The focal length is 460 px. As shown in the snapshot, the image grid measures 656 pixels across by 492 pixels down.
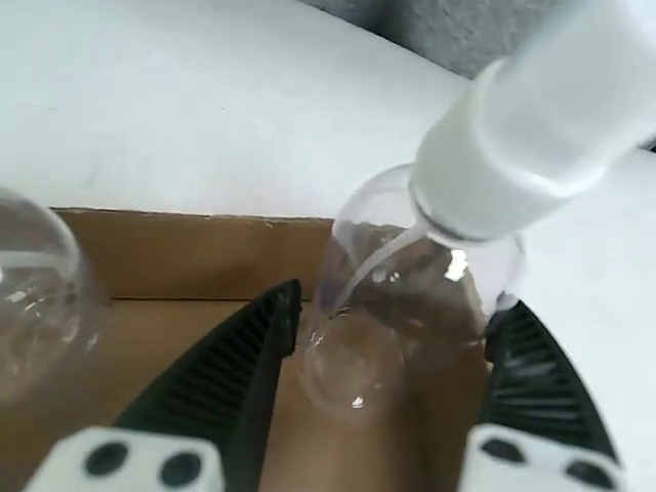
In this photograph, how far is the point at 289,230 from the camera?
0.161 meters

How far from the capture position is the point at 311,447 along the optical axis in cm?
16.5

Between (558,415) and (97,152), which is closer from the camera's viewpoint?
(558,415)

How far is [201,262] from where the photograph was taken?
0.554 ft

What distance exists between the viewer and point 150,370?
168mm

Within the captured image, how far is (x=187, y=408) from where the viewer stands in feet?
0.290

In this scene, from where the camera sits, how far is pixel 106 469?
7.1 cm

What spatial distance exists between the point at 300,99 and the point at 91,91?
0.344ft

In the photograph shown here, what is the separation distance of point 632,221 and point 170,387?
0.260 meters

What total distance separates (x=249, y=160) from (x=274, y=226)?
0.259 ft

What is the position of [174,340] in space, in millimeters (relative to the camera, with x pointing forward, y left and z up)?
(176, 61, -36)

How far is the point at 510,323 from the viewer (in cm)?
11.3

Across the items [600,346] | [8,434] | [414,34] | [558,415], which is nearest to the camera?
[558,415]

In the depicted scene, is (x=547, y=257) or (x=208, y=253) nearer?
(x=208, y=253)

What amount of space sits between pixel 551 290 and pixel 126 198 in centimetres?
19.7

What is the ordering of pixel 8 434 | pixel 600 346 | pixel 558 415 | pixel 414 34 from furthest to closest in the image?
pixel 414 34 → pixel 600 346 → pixel 8 434 → pixel 558 415

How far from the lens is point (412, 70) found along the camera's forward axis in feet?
0.965

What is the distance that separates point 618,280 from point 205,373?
21.5 cm

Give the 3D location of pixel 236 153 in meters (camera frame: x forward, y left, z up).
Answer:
(0.227, 0.049, 0.046)

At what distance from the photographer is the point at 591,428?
0.274 feet

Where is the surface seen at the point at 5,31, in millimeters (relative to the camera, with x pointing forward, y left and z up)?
(239, 173, 113)

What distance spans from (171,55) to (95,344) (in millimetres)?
165
